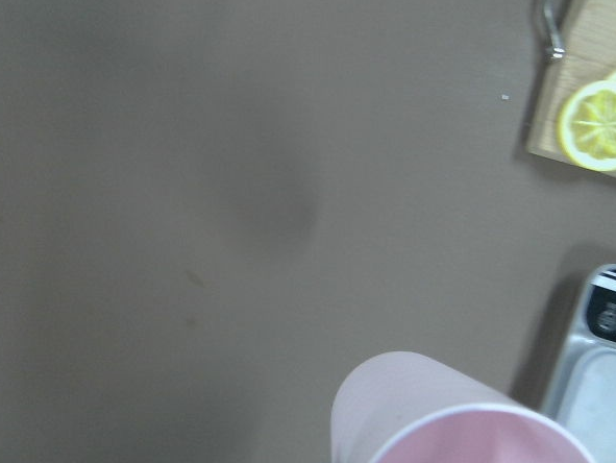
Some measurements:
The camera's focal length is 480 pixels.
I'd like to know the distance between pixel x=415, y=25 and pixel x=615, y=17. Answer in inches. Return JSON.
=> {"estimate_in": 5.1}
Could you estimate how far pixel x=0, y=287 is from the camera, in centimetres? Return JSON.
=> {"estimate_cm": 31.6}
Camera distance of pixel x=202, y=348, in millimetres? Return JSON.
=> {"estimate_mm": 332}
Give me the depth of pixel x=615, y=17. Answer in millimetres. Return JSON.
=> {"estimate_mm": 319}
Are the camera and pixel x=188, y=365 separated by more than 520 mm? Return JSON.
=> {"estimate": false}
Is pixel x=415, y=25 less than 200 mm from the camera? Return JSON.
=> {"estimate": false}
